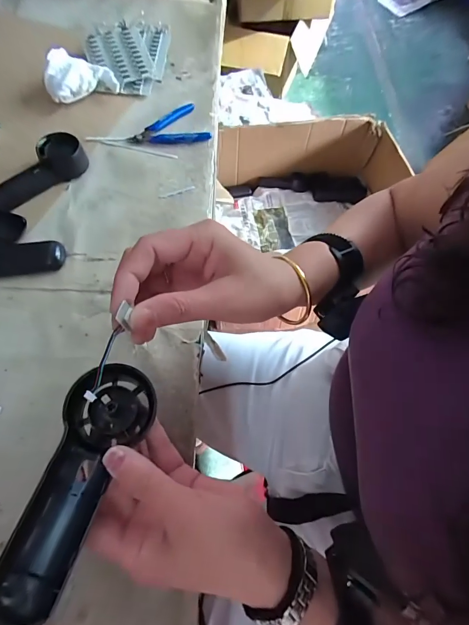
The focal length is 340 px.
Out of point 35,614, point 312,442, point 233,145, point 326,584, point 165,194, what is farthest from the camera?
point 233,145

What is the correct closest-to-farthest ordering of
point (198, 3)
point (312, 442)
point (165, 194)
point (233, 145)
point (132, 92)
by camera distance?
point (312, 442) < point (165, 194) < point (132, 92) < point (198, 3) < point (233, 145)

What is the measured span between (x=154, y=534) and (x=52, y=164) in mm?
459

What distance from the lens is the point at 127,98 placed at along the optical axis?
56.5 cm

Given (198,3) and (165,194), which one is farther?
(198,3)

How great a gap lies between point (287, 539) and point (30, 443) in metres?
0.250

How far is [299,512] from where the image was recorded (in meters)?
0.344

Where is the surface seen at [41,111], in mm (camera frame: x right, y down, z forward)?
(-311, -324, 553)

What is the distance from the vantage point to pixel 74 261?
0.422 meters

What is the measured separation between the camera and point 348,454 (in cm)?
31.9

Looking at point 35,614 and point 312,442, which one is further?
point 312,442

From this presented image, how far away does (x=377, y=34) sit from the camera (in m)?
1.992

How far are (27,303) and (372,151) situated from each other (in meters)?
0.930

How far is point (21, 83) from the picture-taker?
0.588 m

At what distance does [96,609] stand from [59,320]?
27.2 cm

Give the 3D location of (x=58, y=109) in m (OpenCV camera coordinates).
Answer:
(-0.278, -0.321, 0.543)

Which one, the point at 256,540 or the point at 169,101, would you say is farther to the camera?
the point at 169,101

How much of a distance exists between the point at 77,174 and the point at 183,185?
0.145 meters

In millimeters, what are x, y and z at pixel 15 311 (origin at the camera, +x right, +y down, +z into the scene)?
(-250, -1, 392)

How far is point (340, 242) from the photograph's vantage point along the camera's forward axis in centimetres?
32.1

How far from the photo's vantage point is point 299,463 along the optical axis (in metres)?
0.368

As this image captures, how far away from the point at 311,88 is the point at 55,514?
2.086 metres

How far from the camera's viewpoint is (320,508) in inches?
12.84
